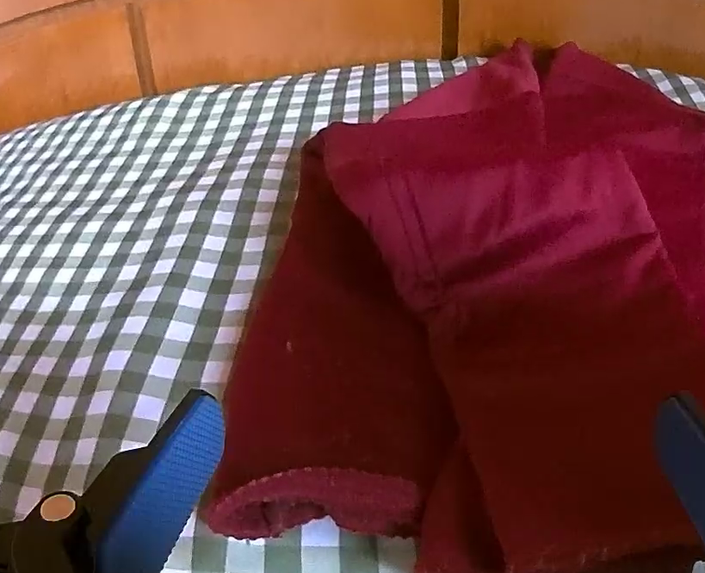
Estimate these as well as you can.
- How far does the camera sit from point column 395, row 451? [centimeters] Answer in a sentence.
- From the lens, point column 395, row 451 is about 21.8 centimeters away.
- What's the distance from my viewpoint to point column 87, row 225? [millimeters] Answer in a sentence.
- Point column 87, row 225 sits 410 millimeters from the camera.
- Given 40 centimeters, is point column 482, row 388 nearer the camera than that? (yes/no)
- yes
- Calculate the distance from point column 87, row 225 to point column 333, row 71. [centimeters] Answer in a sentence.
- The Euclidean distance from point column 87, row 225 to point column 333, row 71 measures 33.9 centimeters.
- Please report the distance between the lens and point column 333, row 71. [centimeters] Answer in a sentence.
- The estimated depth of point column 333, row 71 from the camera is 59.2 centimeters.
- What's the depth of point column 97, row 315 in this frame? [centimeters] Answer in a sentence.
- Measured from the camera, point column 97, row 315 is 32.4 centimeters away.
